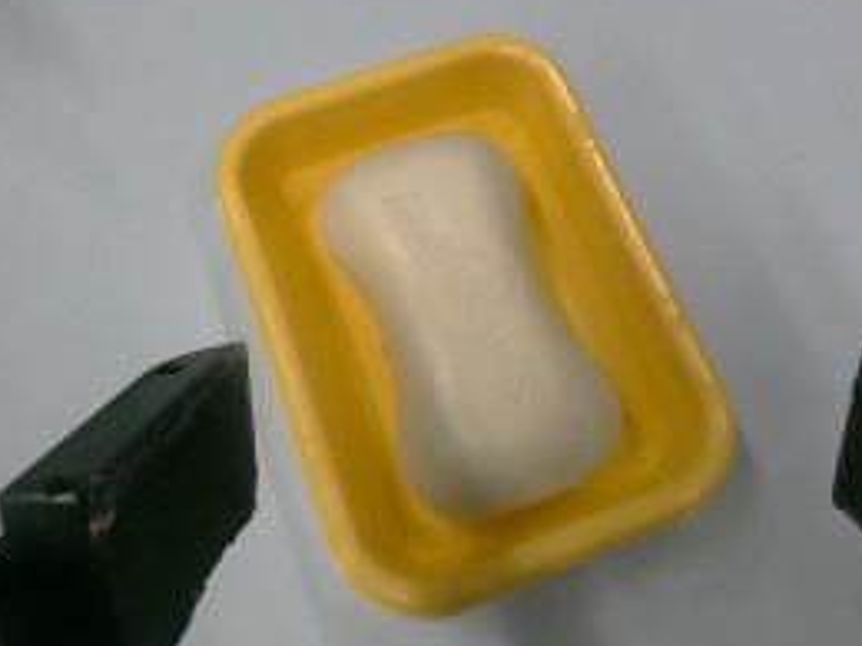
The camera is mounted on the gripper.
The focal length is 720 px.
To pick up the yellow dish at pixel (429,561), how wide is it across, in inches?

Around 3.6 in.

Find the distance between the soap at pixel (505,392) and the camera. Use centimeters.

Around 15.4 cm.

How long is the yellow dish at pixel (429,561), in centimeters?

Around 12.8 cm.

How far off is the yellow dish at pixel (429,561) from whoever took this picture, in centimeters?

Around 15.8 cm.

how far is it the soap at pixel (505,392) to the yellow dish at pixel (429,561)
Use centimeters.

Around 4.1 cm.

